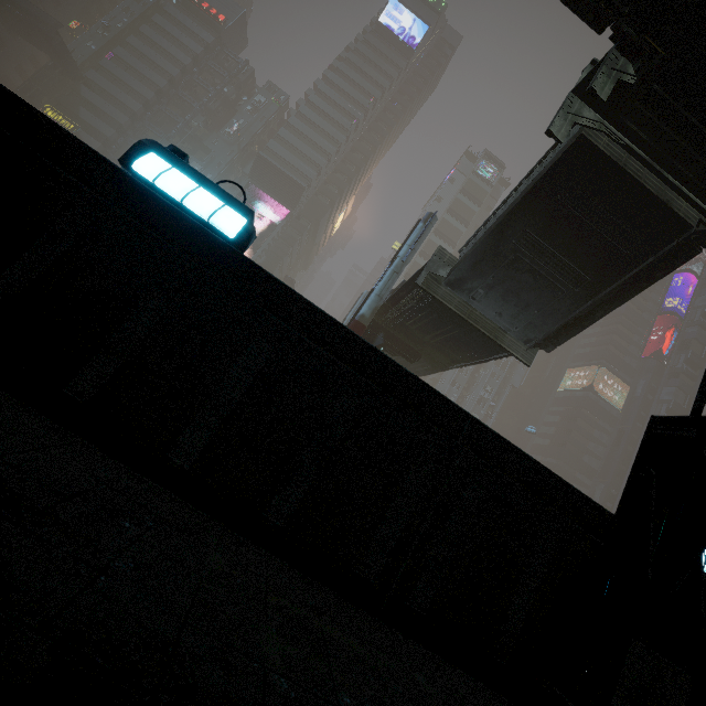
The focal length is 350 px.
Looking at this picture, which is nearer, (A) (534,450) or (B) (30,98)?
(B) (30,98)

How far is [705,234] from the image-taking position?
33.0 feet

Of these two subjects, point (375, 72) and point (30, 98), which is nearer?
point (30, 98)

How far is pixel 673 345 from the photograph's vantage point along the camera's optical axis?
244 ft

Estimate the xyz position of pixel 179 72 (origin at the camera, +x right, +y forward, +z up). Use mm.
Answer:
(-28239, 57375, 45631)

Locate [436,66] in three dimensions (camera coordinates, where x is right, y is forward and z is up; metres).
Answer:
(17.70, 75.00, 60.82)

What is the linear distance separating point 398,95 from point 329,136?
76.7ft

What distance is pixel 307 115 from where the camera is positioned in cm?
5959

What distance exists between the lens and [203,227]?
10.8 ft

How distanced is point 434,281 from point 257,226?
72.8 metres

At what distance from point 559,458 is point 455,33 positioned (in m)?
92.7

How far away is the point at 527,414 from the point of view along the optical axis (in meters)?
79.8

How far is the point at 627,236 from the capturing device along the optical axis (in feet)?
34.6

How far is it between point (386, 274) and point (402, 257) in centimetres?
133

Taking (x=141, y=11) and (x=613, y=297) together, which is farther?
(x=141, y=11)

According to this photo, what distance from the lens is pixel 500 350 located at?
14.8 meters

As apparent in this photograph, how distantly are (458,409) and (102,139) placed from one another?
71155mm

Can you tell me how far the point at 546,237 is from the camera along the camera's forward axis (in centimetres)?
1127

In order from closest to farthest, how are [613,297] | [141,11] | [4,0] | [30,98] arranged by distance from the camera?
[613,297], [4,0], [30,98], [141,11]

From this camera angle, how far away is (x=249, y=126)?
61.8 metres

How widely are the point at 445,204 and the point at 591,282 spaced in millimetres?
72559

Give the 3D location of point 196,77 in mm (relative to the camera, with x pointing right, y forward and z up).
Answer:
(-26075, 58969, 45977)

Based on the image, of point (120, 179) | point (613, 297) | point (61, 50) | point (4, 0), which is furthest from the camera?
point (61, 50)
